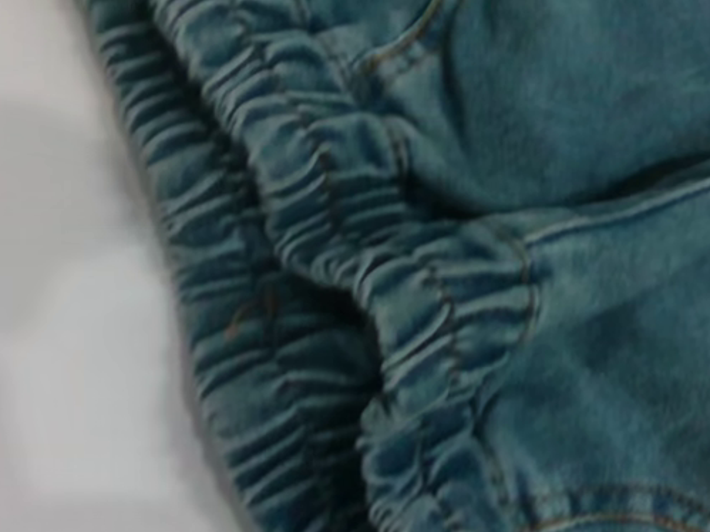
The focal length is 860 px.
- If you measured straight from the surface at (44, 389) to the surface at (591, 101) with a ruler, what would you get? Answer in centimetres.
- 17.4 centimetres
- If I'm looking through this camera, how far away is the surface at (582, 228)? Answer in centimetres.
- 21.8 centimetres
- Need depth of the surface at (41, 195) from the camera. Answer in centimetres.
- 19.0 centimetres
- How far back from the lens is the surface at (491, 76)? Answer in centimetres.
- 24.8 centimetres
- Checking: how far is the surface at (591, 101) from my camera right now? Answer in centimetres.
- 26.1 centimetres
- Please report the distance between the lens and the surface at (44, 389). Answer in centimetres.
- 18.0 centimetres
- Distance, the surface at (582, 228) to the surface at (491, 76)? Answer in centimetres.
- 5.7 centimetres
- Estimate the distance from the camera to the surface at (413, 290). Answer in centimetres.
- 19.1 centimetres
